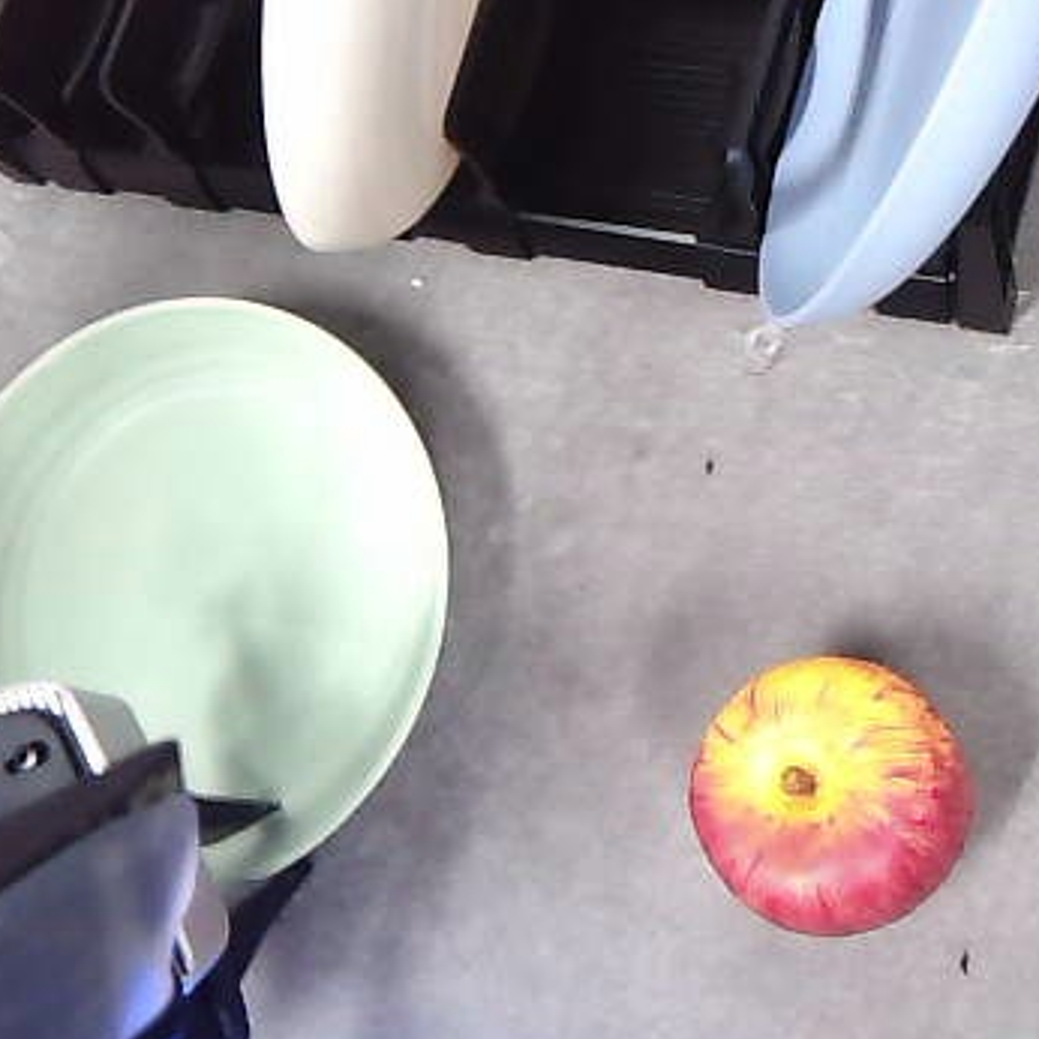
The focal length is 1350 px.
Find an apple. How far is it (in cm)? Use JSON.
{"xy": [833, 797], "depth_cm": 33.3}
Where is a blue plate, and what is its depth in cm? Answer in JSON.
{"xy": [953, 46], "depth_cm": 27.5}
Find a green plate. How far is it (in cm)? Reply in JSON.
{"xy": [175, 557], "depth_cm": 47.6}
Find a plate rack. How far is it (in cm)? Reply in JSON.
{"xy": [626, 88], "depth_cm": 46.7}
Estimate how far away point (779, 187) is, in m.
0.422
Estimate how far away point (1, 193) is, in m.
0.542
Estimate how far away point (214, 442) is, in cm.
47.9
